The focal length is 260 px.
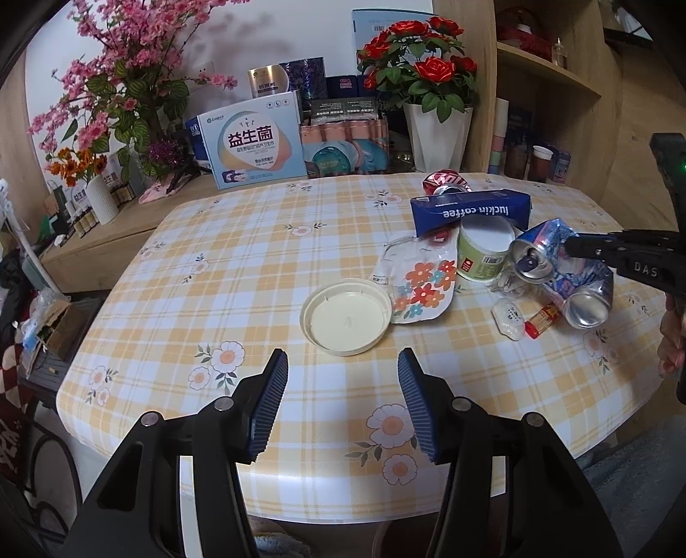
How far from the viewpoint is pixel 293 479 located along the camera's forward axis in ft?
0.530

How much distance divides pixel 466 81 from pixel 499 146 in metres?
0.207

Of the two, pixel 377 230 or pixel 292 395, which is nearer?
pixel 292 395

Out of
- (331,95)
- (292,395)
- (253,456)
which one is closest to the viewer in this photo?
(253,456)

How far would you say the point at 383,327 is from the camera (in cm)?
25.6

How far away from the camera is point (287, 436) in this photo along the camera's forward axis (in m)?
0.188

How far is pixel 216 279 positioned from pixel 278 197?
0.241 metres

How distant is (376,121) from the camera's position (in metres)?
0.485

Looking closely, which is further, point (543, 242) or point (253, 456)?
point (543, 242)

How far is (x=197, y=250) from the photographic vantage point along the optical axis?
39.5 cm

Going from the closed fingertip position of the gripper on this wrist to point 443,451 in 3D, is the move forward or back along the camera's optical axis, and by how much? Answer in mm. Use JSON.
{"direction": "back", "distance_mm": 72}

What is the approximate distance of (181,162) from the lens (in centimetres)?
74.2

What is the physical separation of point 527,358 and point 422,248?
0.168 m

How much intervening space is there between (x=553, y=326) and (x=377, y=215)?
31.1 centimetres

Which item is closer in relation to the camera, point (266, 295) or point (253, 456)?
point (253, 456)

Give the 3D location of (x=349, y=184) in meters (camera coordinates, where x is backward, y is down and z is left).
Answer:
(-0.519, -0.209, -0.017)

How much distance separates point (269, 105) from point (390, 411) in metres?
0.661

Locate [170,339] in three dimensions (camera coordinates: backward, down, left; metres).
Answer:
(-0.265, 0.065, 0.204)

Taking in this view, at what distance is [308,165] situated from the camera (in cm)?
57.2

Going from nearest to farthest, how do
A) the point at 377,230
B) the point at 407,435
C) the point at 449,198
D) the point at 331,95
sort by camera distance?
the point at 407,435
the point at 449,198
the point at 377,230
the point at 331,95

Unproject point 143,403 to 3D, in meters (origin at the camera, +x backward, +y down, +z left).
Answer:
(-0.203, 0.126, 0.212)

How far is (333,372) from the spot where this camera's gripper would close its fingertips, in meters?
0.108

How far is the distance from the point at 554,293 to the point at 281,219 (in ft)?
1.338

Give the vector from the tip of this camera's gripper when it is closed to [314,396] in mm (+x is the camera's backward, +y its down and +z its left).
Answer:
(-83, 61, 22)

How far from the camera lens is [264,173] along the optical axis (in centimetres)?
64.4

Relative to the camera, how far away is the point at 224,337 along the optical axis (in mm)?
264

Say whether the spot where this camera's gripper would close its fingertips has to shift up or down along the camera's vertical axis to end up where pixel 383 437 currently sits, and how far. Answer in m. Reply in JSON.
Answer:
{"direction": "down", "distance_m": 0.085}
